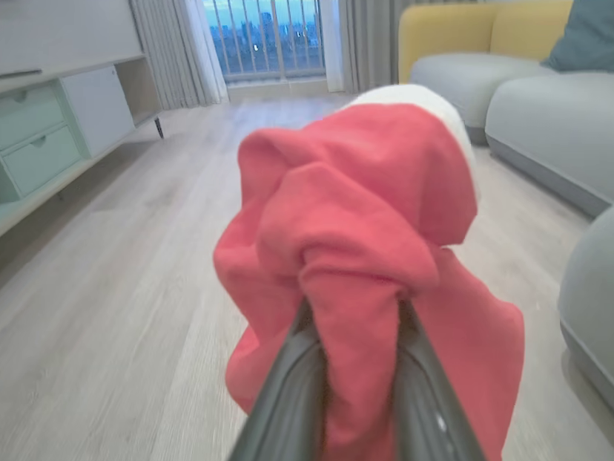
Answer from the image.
> Camera-to-point (533,119) range?
Roughly 1.24 m from the viewpoint.
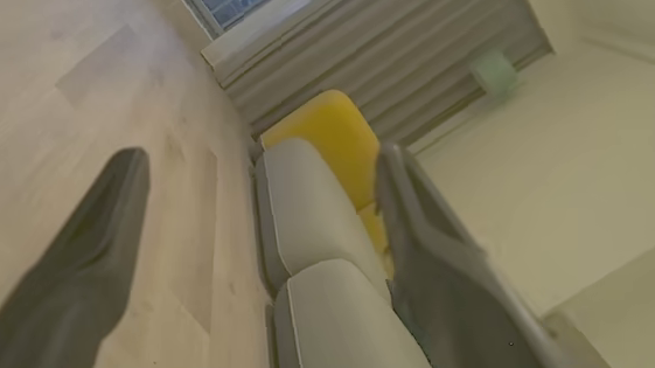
> Camera-to-point (363,78) range?
Roughly 4.04 m from the viewpoint.
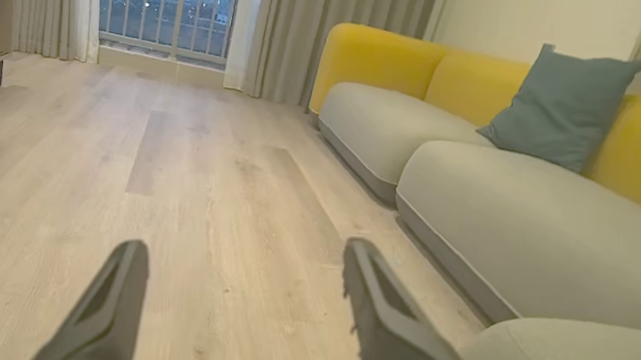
> Camera-to-point (413,274) range?
Roughly 1.53 m from the viewpoint.
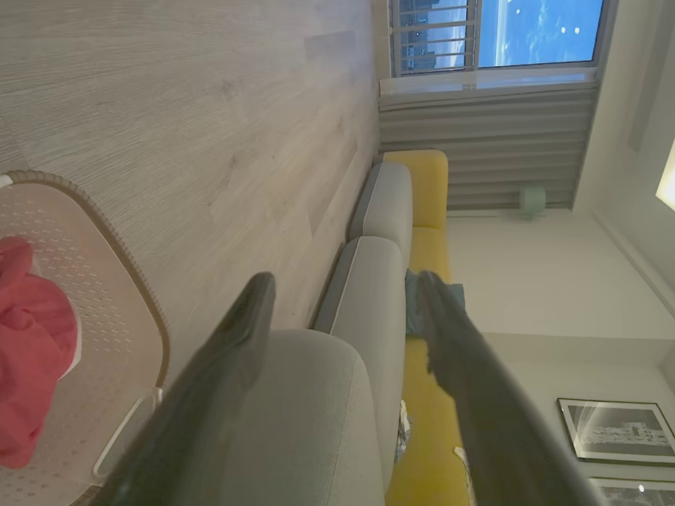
> Camera-to-point (103,291) range?
Roughly 0.43 m from the viewpoint.
